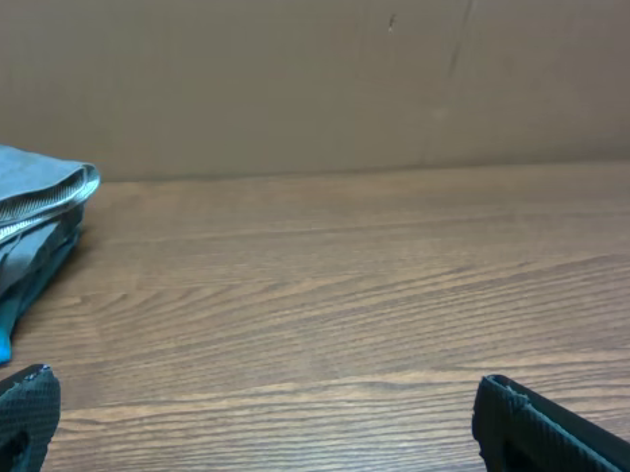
- point-to-point distance the surface at (220, 120)–the surface at (190, 101): 4 cm.
- sensor-to-surface at (220, 120) distance: 57 cm.
- camera-nearest of the surface at (275, 89) and the surface at (256, 270): The surface at (256, 270).
- the surface at (339, 157)–the surface at (275, 89) distance: 14 cm.
- the surface at (623, 283) distance from the surface at (625, 105): 40 cm.
- foreground pick, the surface at (339, 157) vs the surface at (623, 283): The surface at (623, 283).
- the surface at (190, 101) or the surface at (625, 105) in front: The surface at (190, 101).
